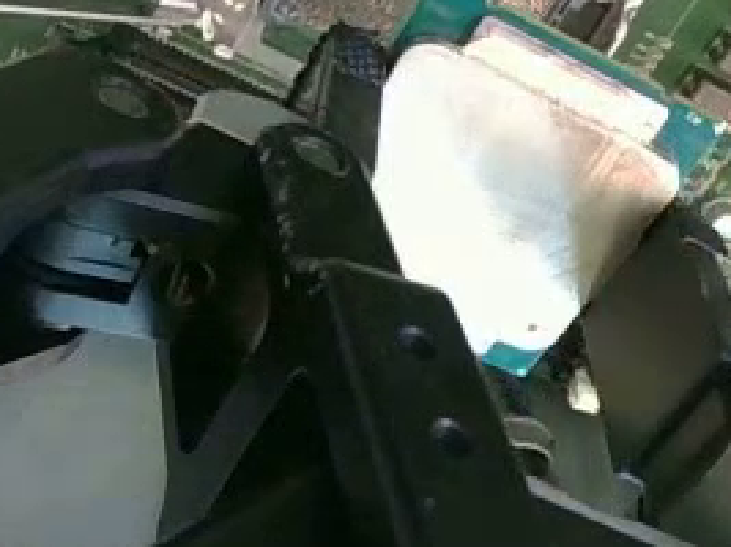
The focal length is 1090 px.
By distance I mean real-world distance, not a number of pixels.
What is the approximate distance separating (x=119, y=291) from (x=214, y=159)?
0.66 inches

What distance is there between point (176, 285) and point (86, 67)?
0.023 metres

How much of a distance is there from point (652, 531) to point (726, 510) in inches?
0.64

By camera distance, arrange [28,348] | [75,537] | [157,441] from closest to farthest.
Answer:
[28,348] → [75,537] → [157,441]

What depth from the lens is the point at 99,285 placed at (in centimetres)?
10.5

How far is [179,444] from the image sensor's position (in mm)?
104

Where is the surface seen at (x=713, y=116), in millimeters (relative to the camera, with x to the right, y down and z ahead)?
(79, -36, 241)

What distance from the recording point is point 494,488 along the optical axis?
0.247 ft

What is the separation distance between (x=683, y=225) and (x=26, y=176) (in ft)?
0.289

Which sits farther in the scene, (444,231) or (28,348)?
(444,231)

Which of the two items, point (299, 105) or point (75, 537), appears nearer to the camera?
point (299, 105)

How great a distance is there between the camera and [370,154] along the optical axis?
0.121 m

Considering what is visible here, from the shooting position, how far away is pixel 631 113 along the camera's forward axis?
0.455ft

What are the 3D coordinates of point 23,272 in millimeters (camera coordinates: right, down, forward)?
(-31, 0, 103)

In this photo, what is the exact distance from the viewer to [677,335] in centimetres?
13.2

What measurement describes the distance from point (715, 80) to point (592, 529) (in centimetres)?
17.3

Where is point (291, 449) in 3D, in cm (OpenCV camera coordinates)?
(-0.6, 1.5, 9.2)

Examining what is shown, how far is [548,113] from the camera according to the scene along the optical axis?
0.449 feet

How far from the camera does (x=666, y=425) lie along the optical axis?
0.127 m

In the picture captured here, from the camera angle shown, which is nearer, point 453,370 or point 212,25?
point 453,370

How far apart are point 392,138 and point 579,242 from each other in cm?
3.1

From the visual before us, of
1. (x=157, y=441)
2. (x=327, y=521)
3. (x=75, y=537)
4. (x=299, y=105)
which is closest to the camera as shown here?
(x=327, y=521)

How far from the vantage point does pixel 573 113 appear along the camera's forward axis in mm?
138
